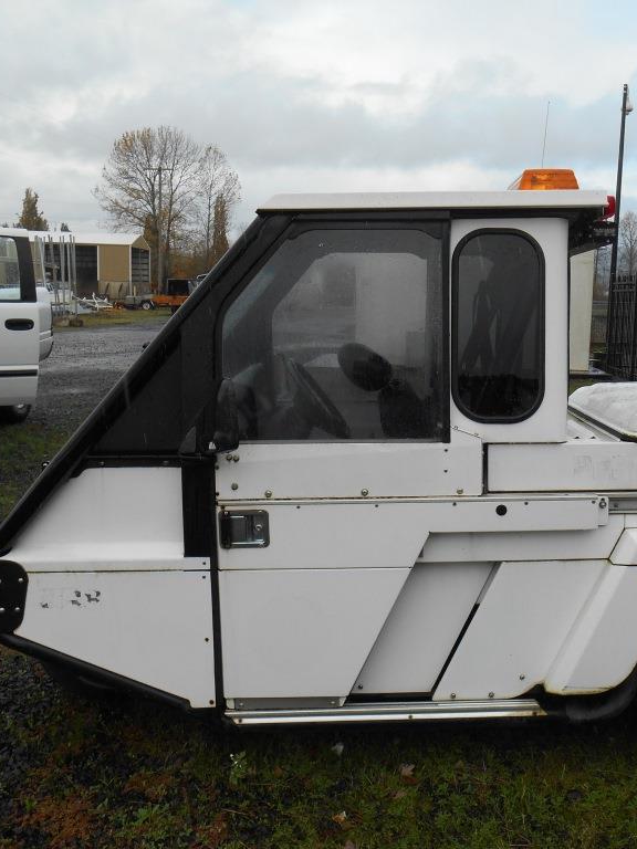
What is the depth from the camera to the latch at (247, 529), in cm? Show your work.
Opposite edges: (218, 529), (269, 529)
Real size across the view ≈ 15.1 cm
Size in pixels = 269 - 218 = 51 px
Focal length ≈ 850 px
Distance = focal length × real size / size in pixels = 850 × 15.1 / 51 = 251.7 cm
